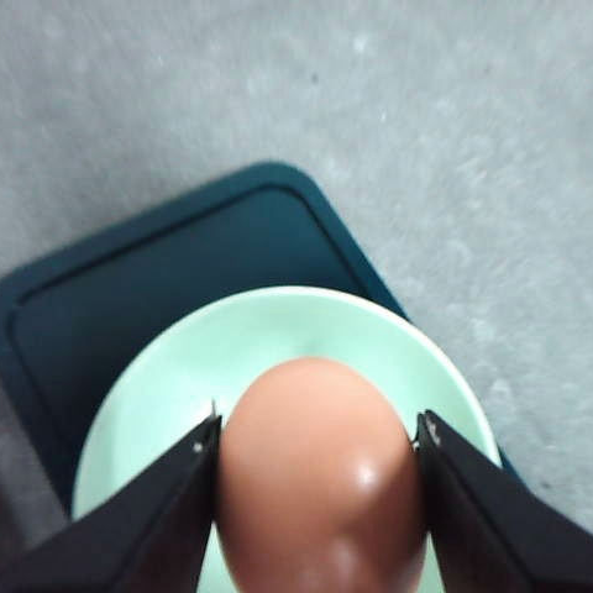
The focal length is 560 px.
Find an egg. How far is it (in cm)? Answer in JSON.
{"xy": [321, 512], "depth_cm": 9.9}
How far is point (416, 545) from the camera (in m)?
0.10
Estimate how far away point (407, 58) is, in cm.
33.4
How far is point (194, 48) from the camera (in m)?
0.31
